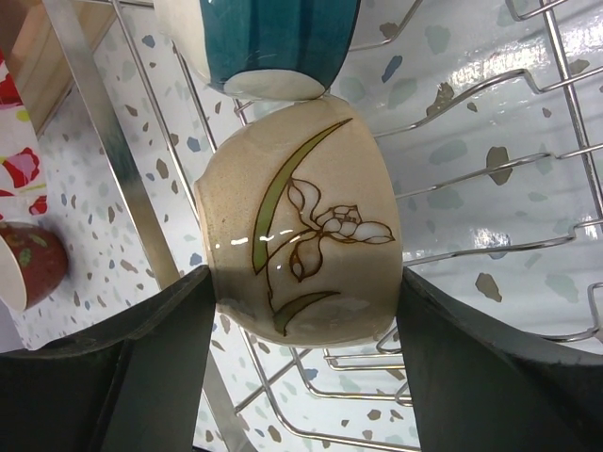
Estimate the camera's range to the dark red bowl at [33, 268]. Answer in a sentence.
=> The dark red bowl at [33, 268] is at a depth of 42.6 cm.
which is deeper the point at [166, 424] or the beige bowl at [301, 245]
Answer in a sentence.
=> From the camera's viewpoint, the farther of the point at [166, 424] and the beige bowl at [301, 245] is the beige bowl at [301, 245].
What distance separates the ribbed teal bowl at [278, 42] from the beige bowl at [301, 245]? Answer in a sentence.
=> The ribbed teal bowl at [278, 42] and the beige bowl at [301, 245] sit about 6.7 cm from each other.
